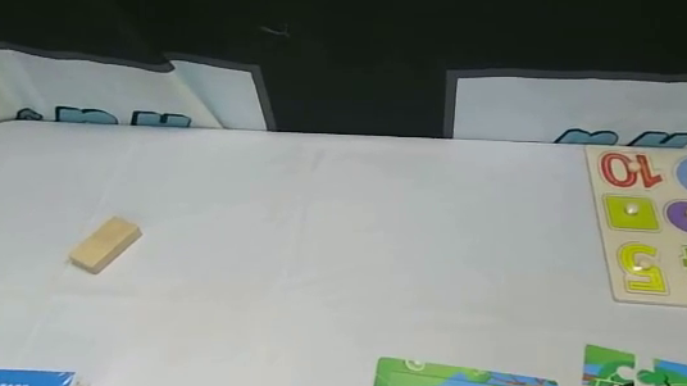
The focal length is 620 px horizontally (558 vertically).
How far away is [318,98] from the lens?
66.7cm

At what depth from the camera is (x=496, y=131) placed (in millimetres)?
688

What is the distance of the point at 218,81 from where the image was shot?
26.29 inches

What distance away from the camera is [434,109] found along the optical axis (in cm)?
66.6

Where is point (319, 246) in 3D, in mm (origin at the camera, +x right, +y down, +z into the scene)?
(-22, 57, 596)

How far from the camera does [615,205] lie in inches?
24.15

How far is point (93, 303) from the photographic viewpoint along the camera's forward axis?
0.554 meters

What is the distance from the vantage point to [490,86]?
636 millimetres

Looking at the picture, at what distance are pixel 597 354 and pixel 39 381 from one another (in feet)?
1.438

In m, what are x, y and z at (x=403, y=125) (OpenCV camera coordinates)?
(0.068, -0.083, 0.687)

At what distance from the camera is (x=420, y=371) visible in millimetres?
498

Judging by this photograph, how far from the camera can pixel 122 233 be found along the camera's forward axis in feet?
1.966

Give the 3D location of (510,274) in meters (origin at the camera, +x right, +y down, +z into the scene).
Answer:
(0.155, 0.085, 0.566)
